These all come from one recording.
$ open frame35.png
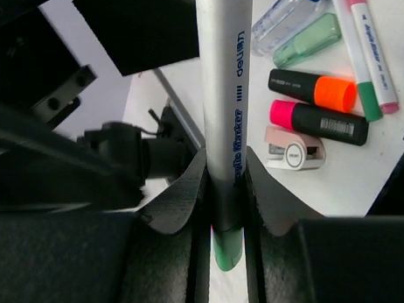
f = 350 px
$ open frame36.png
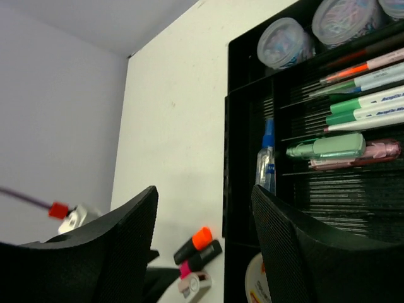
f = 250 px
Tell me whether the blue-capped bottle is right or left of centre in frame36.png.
right
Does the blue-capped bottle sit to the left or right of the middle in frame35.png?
right
